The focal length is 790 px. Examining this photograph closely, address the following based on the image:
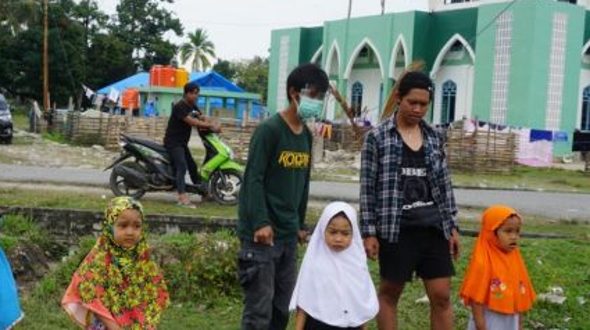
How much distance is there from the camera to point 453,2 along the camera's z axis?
40.0m

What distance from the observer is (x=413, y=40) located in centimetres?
3531

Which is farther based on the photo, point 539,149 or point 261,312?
point 539,149

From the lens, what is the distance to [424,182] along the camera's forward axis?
475cm

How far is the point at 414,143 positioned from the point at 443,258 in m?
0.71

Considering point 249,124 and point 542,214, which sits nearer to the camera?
point 542,214

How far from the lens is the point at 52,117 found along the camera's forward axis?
32211 mm

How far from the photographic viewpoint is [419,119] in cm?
476

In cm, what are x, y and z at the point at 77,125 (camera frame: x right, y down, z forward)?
(-756, -138, 2723)

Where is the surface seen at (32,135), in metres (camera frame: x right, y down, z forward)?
(-10.14, -1.16, 30.25)

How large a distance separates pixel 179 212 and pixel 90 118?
17468 millimetres

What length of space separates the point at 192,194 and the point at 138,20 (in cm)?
4920

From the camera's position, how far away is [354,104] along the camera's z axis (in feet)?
135

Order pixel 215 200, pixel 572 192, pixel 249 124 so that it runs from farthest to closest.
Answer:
pixel 249 124
pixel 572 192
pixel 215 200

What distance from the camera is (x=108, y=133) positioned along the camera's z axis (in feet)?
85.2

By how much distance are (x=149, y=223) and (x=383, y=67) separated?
29.7 m

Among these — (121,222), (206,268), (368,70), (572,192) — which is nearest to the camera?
(121,222)

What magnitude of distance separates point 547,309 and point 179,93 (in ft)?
117

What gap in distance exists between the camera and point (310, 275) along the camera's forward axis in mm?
3908

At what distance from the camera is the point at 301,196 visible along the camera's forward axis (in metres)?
4.77

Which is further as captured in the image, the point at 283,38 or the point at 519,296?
the point at 283,38

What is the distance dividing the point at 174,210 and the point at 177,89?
101ft

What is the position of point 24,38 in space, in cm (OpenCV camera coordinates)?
(-1852, -870, 5375)
